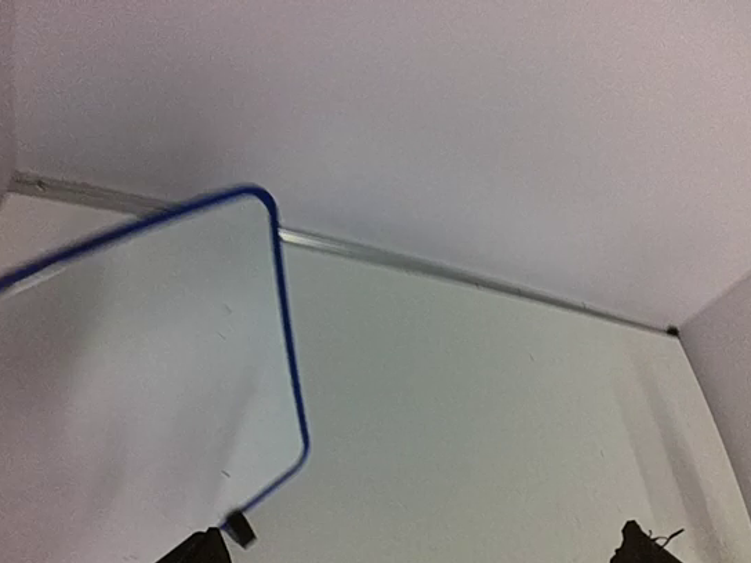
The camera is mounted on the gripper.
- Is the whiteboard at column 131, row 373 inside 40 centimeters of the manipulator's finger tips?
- Yes.
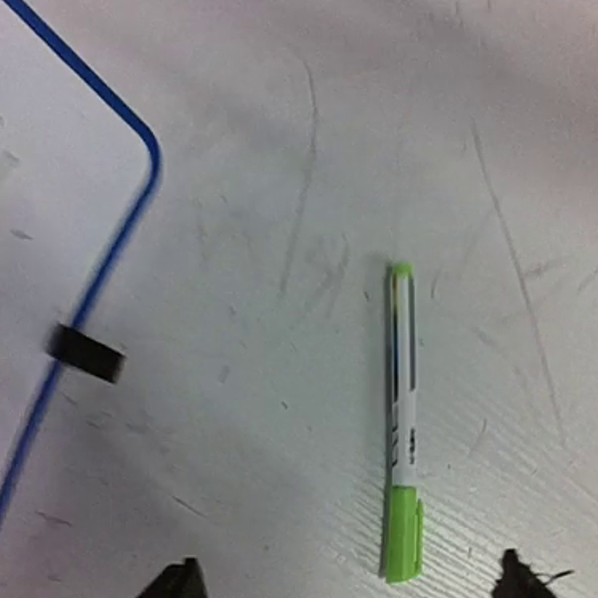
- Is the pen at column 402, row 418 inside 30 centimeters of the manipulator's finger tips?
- Yes.
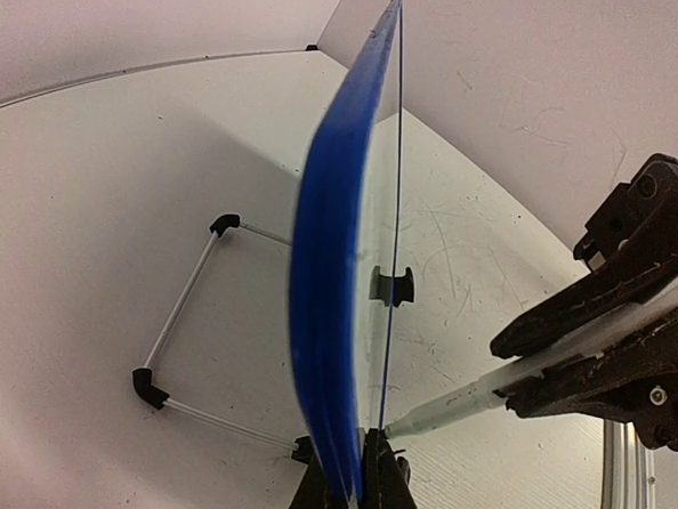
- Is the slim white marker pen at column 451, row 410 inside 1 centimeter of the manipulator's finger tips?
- No.
